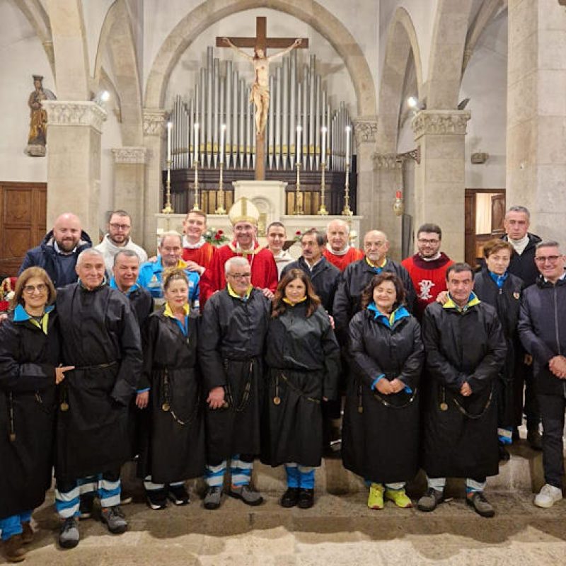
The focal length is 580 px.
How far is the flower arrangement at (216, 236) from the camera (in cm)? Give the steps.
Endpoints: (204, 237), (229, 237)
Real size ≈ 28.3 cm
Size in pixels = 229 − 204 = 25 px
Depth = focal length × real size / size in pixels = 580 × 28.3 / 25 = 656.6 cm
